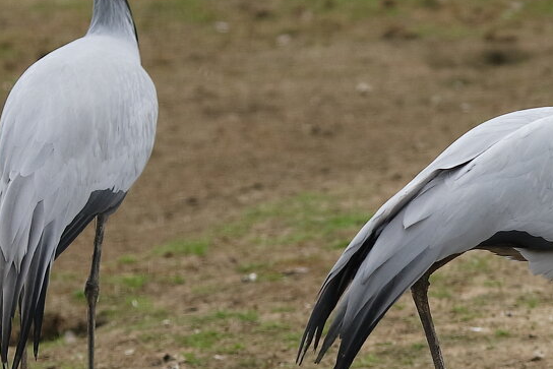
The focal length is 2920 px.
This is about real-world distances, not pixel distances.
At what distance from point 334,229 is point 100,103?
419 cm

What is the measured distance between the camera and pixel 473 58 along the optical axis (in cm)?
2301

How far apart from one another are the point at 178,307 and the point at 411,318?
124 cm

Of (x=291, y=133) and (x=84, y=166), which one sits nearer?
(x=84, y=166)

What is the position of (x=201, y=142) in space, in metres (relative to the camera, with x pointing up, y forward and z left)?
(0.28, 19.82, 0.51)

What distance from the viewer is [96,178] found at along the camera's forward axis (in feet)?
36.7

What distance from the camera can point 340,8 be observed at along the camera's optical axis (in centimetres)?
2527

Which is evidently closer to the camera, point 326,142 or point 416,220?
point 416,220

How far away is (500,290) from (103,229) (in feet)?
9.47

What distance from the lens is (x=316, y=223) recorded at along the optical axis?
15906 millimetres

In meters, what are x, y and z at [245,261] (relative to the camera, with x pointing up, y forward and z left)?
(-0.40, 15.01, 0.16)

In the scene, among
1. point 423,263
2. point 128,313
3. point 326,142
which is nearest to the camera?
point 423,263

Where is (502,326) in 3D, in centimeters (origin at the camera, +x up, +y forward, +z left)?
(-63, 1289, -100)

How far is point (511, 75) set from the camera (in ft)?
72.2

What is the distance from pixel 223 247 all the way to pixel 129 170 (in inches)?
160

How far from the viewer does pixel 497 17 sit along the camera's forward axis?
2489 centimetres

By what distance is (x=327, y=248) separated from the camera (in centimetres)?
1499

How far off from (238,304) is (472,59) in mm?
9407

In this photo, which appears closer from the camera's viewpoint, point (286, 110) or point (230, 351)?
point (230, 351)

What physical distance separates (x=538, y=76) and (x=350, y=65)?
1751mm

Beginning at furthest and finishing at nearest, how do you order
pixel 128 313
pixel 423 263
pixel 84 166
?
pixel 128 313 → pixel 84 166 → pixel 423 263

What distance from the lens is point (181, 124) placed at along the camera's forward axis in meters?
20.5

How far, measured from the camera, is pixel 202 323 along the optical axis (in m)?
13.3
